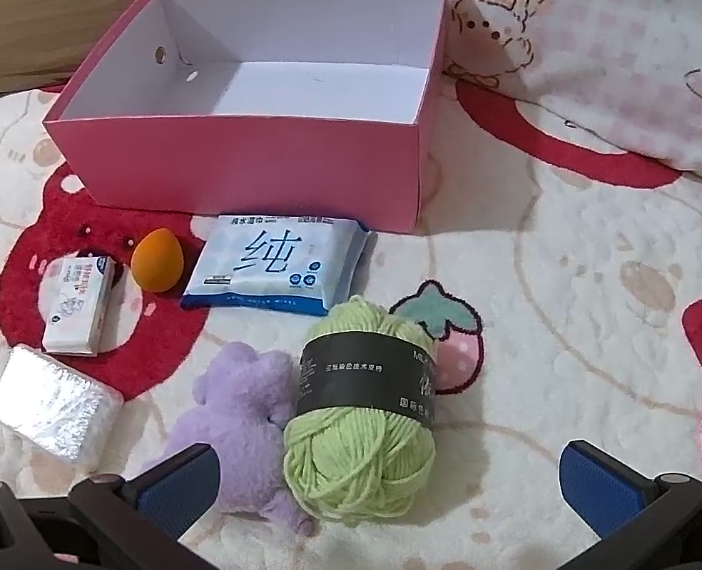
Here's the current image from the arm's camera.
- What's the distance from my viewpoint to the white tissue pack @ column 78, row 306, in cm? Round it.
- Somewhere near 36 cm.
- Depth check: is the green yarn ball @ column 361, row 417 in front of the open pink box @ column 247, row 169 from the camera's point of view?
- Yes.
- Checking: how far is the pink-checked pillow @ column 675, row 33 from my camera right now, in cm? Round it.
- It's about 33 cm away.
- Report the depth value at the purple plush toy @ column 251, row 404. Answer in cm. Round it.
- It's about 28 cm away.
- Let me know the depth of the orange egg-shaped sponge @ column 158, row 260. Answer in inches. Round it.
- Maybe 14 in.
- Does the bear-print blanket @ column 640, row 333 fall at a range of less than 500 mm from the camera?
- Yes.
